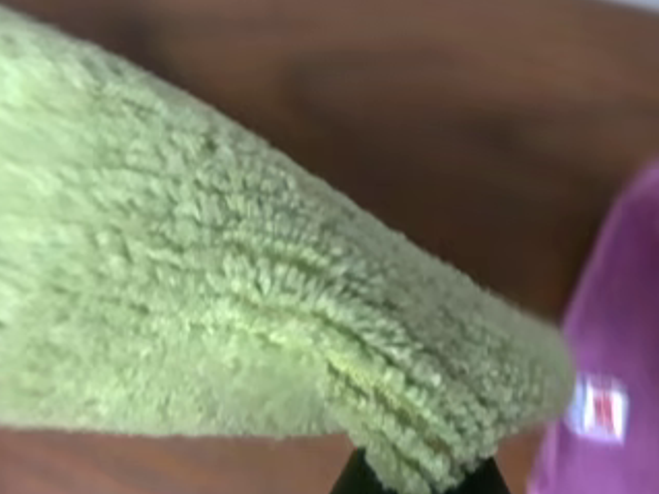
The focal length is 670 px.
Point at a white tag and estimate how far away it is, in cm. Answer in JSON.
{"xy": [600, 406], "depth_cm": 26.8}
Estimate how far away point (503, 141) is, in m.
0.339
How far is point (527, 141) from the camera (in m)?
0.339
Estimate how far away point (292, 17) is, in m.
0.364
